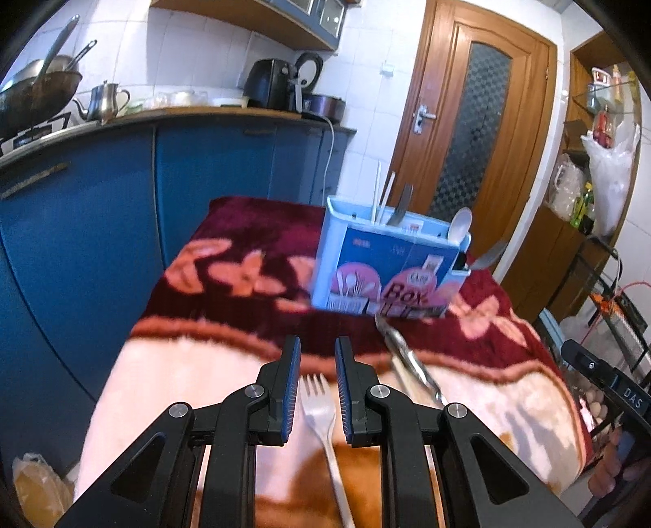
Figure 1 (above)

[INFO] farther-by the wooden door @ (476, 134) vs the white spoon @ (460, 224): 29.2 inches
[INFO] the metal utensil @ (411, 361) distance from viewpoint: 9.0 inches
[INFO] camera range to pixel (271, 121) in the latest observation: 27.6 inches
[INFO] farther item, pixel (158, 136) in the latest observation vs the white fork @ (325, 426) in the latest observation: pixel (158, 136) in the latest observation
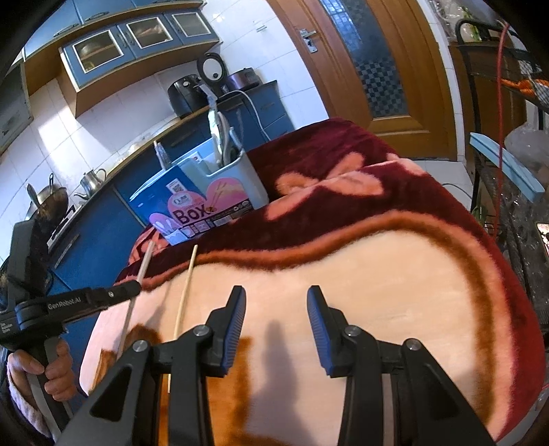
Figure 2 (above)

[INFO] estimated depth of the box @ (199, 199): 10.2 inches
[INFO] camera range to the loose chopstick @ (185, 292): 8.5 inches
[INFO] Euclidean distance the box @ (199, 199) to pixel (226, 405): 9.2 inches
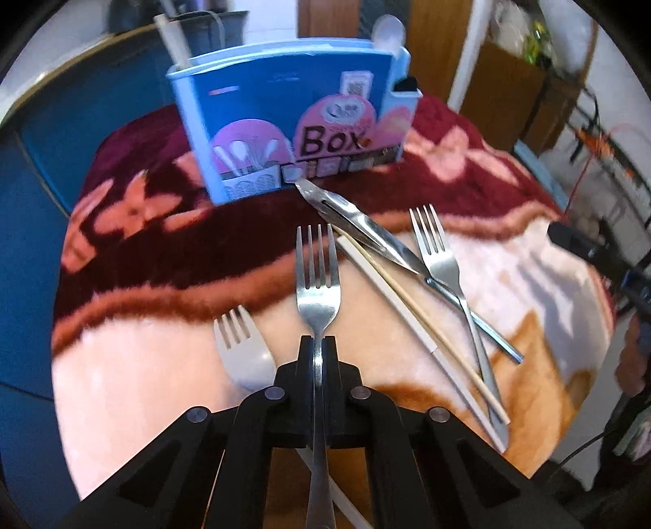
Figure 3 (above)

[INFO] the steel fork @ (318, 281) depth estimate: 5.7 inches
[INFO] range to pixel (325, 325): 5.1 inches
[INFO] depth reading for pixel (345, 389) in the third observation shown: 3.3 inches
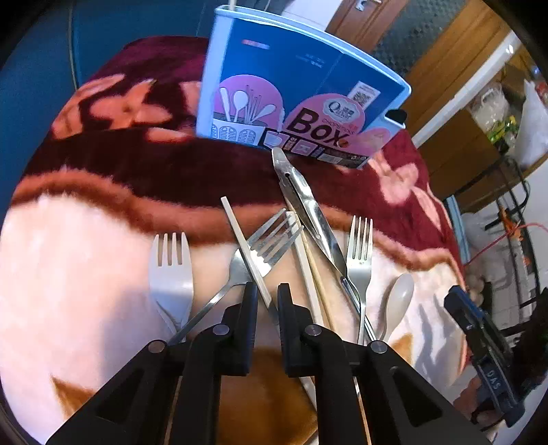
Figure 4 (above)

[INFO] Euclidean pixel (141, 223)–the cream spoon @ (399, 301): 8.1 inches
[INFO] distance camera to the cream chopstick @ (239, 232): 5.2 inches
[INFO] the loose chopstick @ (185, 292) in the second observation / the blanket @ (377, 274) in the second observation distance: 7.7 inches
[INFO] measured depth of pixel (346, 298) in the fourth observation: 5.6 inches
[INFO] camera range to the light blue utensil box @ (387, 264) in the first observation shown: 9.4 inches
